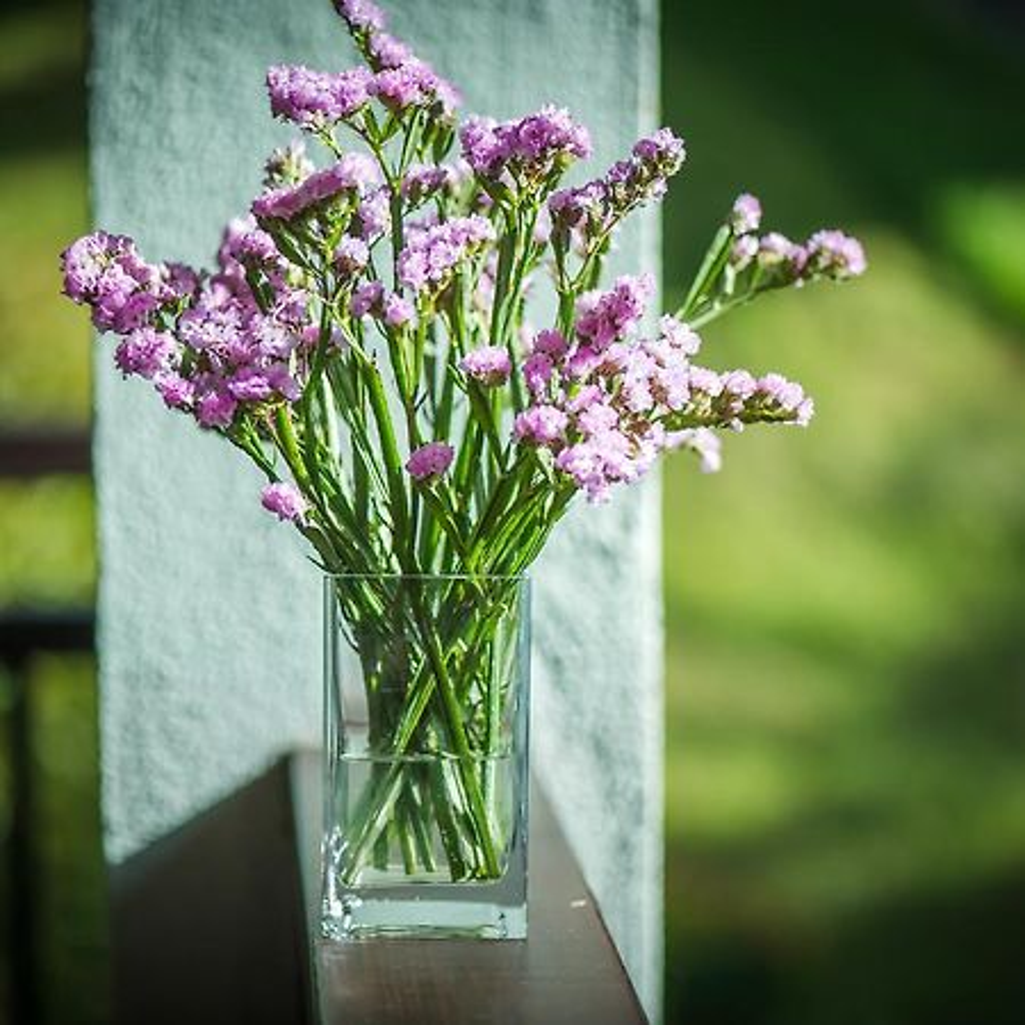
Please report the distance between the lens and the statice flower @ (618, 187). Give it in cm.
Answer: 114.7 centimetres
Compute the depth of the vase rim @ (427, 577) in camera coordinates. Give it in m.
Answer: 1.195 metres
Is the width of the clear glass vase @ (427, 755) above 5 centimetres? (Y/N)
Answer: Y
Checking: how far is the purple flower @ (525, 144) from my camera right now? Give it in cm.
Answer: 113.3 centimetres
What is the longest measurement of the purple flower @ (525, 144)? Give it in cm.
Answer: 5.0 centimetres
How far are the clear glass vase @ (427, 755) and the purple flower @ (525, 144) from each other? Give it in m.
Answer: 0.263 metres
